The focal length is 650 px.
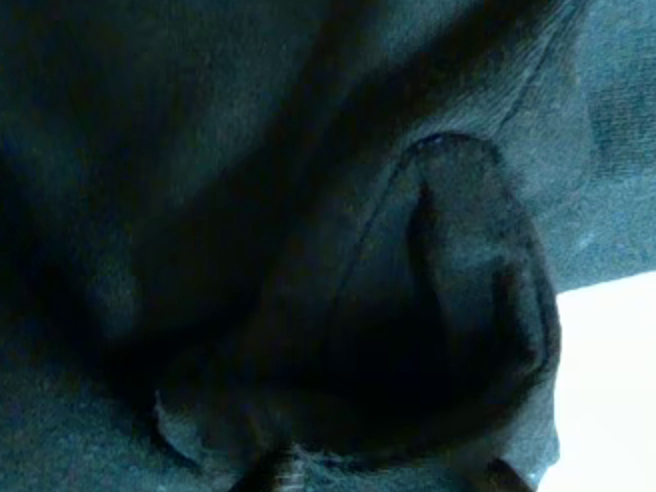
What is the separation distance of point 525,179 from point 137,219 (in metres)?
0.062

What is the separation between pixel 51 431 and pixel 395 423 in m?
0.059

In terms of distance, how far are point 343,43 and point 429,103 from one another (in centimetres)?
1.5

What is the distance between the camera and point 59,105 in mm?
96

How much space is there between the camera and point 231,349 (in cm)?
11.5

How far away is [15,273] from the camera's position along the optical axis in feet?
0.352

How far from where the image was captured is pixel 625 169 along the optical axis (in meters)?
0.098

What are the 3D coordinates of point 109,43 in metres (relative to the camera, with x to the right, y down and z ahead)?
(-0.029, -0.027, 0.091)

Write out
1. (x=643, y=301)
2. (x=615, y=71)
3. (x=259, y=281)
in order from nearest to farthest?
1. (x=615, y=71)
2. (x=259, y=281)
3. (x=643, y=301)

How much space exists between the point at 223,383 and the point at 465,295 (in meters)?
0.045

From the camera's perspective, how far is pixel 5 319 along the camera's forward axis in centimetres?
10.9

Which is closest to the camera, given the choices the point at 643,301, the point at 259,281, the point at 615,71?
the point at 615,71

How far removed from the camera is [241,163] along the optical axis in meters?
0.102

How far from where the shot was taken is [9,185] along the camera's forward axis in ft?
0.333

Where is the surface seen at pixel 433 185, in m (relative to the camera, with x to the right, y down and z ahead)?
(0.016, -0.009, 0.095)

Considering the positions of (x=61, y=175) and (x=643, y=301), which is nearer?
(x=61, y=175)

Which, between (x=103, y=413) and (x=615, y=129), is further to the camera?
(x=103, y=413)

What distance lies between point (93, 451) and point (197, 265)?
3.9cm

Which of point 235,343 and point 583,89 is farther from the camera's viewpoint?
point 235,343

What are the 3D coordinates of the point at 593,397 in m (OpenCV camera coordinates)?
(0.071, 0.041, 0.168)

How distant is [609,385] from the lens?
0.165 metres

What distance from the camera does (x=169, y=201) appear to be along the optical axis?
0.346ft
